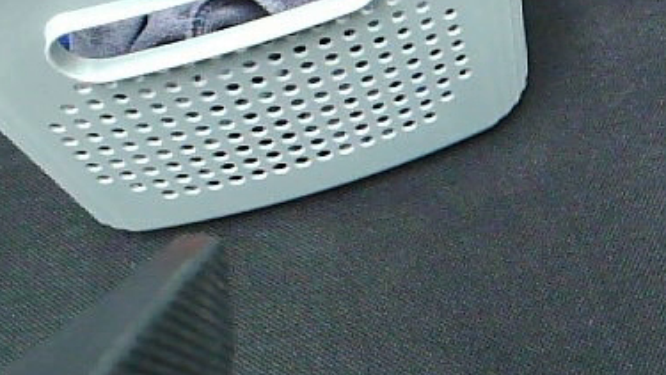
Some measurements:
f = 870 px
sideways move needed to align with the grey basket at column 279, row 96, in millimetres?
73 millimetres to the left
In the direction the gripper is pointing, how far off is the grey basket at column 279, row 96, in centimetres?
23.7 centimetres
